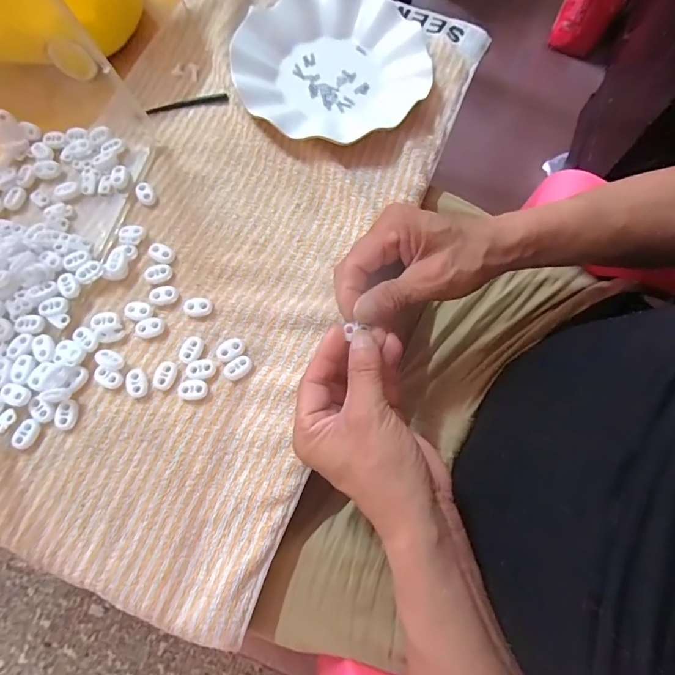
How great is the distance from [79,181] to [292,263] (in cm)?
20.2

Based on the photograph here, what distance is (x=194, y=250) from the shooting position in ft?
1.198

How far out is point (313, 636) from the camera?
1.004 feet

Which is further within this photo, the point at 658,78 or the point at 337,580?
the point at 658,78

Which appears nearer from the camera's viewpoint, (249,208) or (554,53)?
(249,208)

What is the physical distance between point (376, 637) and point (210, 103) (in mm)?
481

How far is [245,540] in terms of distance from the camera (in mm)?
299

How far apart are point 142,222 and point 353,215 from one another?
183mm

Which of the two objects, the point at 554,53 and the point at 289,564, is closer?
the point at 289,564

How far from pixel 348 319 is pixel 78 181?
27.7 cm

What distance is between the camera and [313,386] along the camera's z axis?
0.283 meters

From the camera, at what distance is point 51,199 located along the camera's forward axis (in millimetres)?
375

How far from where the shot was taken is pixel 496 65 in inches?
42.23

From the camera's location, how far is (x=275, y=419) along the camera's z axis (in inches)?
12.78

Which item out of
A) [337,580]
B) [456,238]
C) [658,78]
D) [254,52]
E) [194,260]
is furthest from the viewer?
[658,78]

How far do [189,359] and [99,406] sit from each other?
76 mm

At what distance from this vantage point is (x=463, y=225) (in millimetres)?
283

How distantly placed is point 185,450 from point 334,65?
386mm

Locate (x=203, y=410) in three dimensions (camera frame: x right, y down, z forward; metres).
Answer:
(-0.102, 0.056, 0.326)

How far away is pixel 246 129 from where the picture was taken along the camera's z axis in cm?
39.7

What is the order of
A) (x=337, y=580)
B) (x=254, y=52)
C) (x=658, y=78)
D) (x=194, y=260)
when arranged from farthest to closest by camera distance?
1. (x=658, y=78)
2. (x=254, y=52)
3. (x=194, y=260)
4. (x=337, y=580)

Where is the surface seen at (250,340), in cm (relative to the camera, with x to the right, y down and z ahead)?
(-7.0, 0.3, 34.3)

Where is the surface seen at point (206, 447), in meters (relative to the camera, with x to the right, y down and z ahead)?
(-0.097, 0.082, 0.318)
